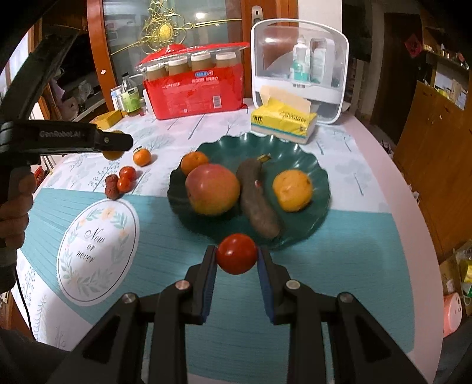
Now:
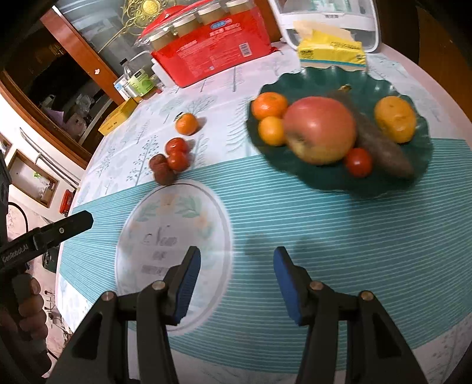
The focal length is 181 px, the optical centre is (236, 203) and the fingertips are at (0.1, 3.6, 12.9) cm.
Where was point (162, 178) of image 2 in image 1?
[110, 194]
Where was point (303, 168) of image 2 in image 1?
[192, 215]
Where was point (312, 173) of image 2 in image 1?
[196, 220]
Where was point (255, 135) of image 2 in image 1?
[175, 183]
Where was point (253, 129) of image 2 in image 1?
[176, 178]
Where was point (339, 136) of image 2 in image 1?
[218, 198]
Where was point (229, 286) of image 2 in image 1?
[124, 279]
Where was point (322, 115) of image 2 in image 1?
[210, 181]
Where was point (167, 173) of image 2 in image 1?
[113, 191]
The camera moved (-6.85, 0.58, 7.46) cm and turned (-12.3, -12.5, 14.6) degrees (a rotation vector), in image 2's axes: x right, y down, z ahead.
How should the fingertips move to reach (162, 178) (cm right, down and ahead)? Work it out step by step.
Match in image 1: (110, 194)
Lens distortion: too large to triangulate
Depth ≈ 23.0 cm
Right of the camera ≈ -10.1 cm
Down from the camera ≈ -3.4 cm
From the fingertips = (right, down, depth) − fingertips = (-10.1, -3.4, 23.0) − (0.1, 3.6, 12.9) = (-10.2, -7.0, 10.1) cm
Is that point where the fingertips would close? no
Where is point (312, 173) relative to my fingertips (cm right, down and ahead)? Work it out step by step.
Match in image 1: (196, 220)
Lens distortion: too large to triangulate
Depth ≈ 14.8 cm
Right of the camera ≈ 6.7 cm
Down from the camera ≈ -2.7 cm
From the fingertips = (right, down, depth) − fingertips = (6.7, -2.7, 14.8) − (0.1, 3.6, 12.9) = (6.6, -6.3, 1.9) cm
Is that point where the fingertips would close? no
